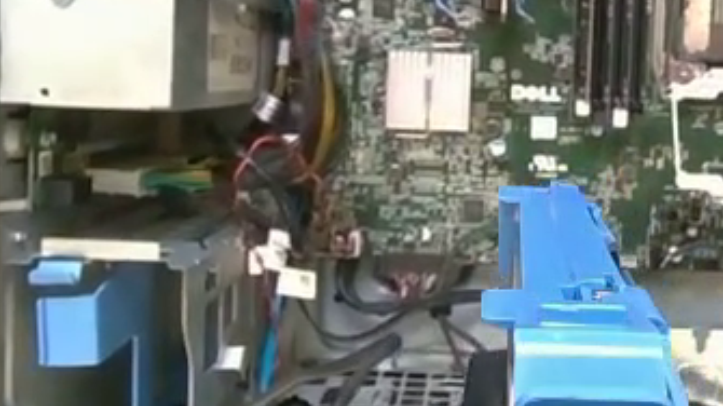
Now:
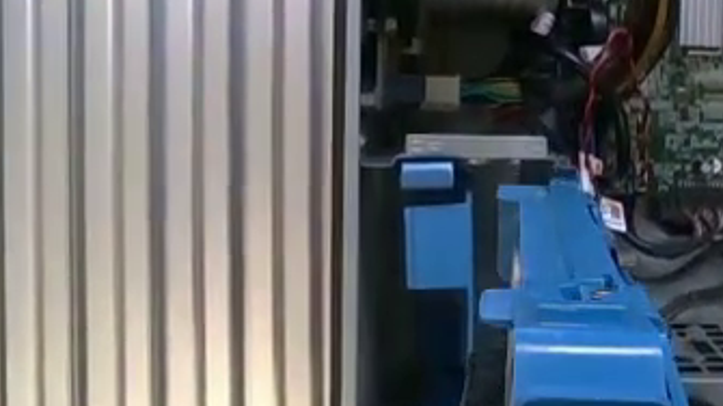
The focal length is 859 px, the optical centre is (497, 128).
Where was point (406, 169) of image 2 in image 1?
[41, 266]
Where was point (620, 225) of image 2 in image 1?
[307, 293]
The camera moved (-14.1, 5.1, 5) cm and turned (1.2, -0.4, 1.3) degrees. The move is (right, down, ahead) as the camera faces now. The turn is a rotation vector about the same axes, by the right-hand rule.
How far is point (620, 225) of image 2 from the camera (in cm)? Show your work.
Same point in image 1: (307, 293)
Lens distortion: small
Without the rotation = (307, 293) rotated by (-1.2, 0.4, -1.3) degrees = (316, 316)
Disparity in x = 316 − 620 = -304 px
Pixels from centre = 316 − 497 = -181 px
Depth = (focal length × move right − pixels from centre × move ahead) / disparity = (859 × (-14.1) − (-181) × 5) / (-304) = (-12111.9 − (-905)) / (-304) = -11206.9 / (-304) = 36.9 cm
